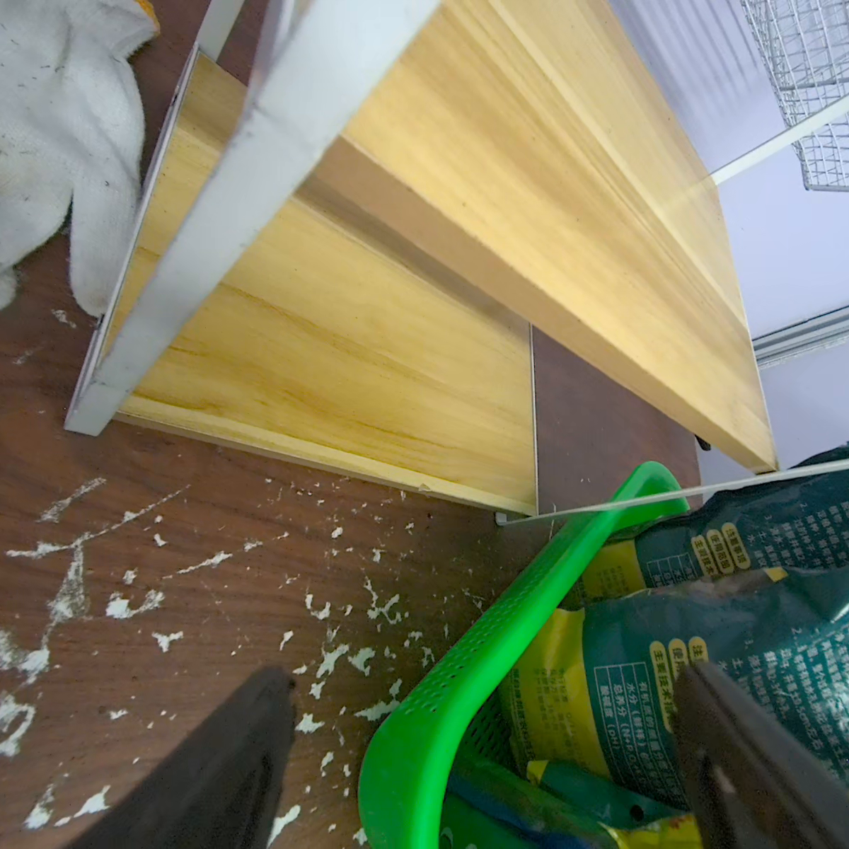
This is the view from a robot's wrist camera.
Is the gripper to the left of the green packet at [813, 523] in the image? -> yes
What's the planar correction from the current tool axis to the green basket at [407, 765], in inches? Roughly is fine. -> 1 left; 5 down
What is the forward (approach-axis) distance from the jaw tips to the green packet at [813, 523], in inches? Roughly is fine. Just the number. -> 6
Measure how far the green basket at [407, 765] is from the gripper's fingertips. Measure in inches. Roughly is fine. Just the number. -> 5
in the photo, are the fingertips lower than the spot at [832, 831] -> no
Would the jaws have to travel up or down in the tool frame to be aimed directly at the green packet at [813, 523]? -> down
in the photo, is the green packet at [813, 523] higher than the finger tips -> yes
